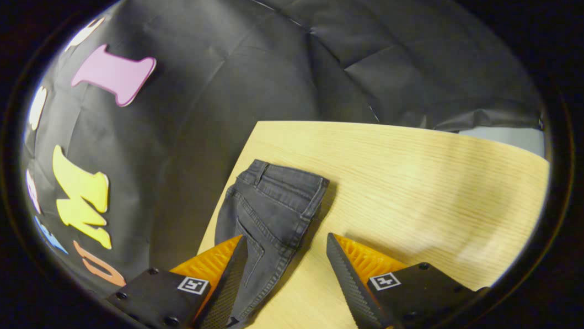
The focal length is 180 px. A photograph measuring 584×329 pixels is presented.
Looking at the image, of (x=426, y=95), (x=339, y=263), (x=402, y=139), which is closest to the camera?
(x=339, y=263)

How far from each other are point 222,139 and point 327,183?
1.276 feet

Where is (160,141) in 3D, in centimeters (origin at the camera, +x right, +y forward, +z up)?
(-33.6, 36.0, 6.8)

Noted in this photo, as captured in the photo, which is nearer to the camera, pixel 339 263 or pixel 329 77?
pixel 339 263

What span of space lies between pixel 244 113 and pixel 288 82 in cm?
16.8

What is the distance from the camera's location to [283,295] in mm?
168

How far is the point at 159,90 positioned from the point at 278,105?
35.0 cm

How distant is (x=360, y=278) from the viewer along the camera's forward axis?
71 mm

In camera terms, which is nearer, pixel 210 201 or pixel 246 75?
pixel 246 75

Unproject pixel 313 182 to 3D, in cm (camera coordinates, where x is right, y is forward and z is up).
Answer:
(2.4, 19.3, -2.3)

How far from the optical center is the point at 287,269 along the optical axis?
7.43 inches

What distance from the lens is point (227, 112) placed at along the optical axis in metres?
0.461

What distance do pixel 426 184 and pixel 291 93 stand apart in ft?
1.527

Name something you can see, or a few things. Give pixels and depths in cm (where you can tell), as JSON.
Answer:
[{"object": "table", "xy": [426, 182], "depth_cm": 11.9}, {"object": "waist", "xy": [283, 178]}]

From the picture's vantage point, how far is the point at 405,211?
0.409 feet

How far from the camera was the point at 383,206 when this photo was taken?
0.143 metres

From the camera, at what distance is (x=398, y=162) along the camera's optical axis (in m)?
0.148

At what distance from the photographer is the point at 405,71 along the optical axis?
46.8 cm
